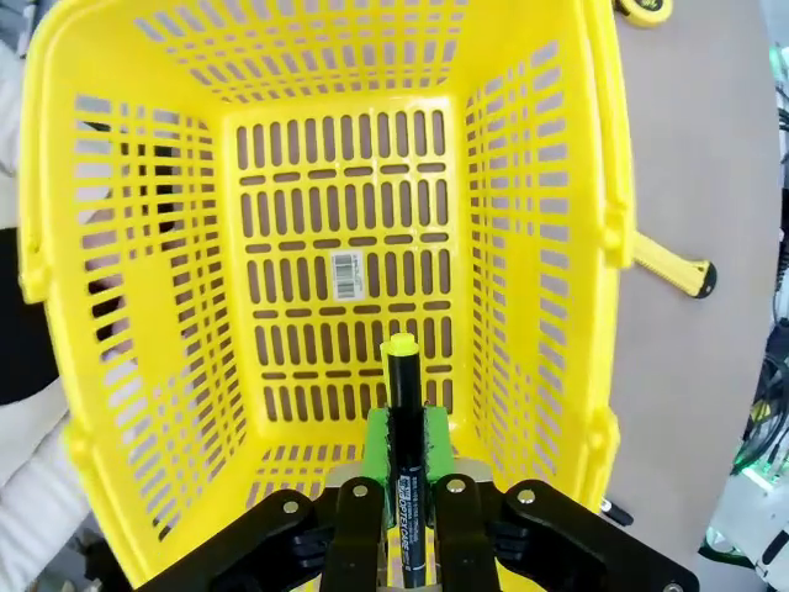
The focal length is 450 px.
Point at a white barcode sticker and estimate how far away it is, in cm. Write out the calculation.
Location: (347, 262)
Endpoints: (346, 250), (350, 299)
Span in pixels = sqrt((350 - 346)^2 + (299 - 250)^2) = 49 px
Actual span ≈ 3.8 cm
Depth = focal length * actual span / span in pixels = 450 * 3.8 / 49 = 34.9 cm
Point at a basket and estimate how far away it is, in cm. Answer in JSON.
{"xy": [273, 185], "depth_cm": 32.8}
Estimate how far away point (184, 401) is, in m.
0.267
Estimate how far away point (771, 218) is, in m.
0.338
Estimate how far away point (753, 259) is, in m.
0.348
